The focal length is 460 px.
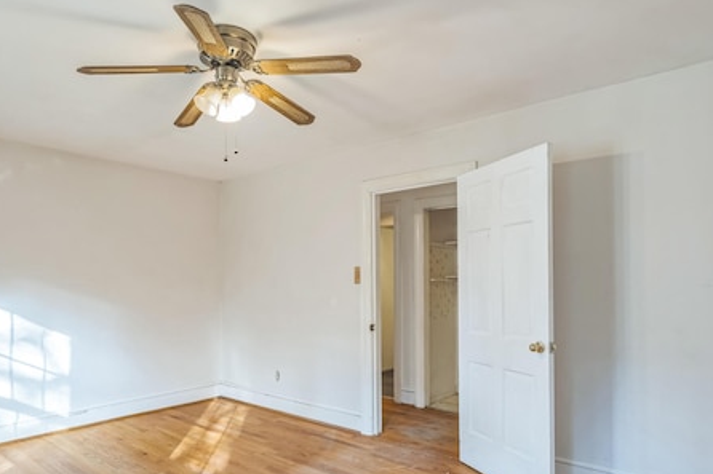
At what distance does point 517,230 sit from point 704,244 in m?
0.94

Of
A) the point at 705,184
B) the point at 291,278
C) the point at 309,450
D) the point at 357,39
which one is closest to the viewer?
the point at 357,39

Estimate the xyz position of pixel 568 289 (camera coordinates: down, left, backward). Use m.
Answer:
(0.35, -1.33, -3.08)

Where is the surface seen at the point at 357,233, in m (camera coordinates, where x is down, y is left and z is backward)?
(-0.02, 0.01, -4.10)

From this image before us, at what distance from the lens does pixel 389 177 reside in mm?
3932

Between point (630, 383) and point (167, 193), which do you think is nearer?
point (630, 383)

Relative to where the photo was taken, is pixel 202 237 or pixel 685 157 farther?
pixel 202 237

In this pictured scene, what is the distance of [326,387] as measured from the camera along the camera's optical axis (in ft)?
13.7

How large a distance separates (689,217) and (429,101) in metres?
1.62

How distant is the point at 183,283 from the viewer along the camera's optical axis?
484 cm

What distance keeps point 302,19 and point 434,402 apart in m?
4.16

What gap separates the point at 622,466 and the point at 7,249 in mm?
4688

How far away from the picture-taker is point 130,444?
3.46 metres

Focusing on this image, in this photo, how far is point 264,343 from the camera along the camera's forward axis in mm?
4723

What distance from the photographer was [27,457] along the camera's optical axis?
3.13 meters

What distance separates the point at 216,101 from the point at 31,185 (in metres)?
2.75

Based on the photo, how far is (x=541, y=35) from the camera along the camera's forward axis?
7.88 ft

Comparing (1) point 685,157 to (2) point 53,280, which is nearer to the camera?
(1) point 685,157

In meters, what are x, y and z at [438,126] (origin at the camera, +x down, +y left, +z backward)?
(-0.83, -0.61, -3.67)

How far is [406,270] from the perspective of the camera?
16.9ft

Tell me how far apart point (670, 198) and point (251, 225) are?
11.8ft

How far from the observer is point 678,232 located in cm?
278

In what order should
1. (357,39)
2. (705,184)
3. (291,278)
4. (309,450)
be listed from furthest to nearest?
1. (291,278)
2. (309,450)
3. (705,184)
4. (357,39)
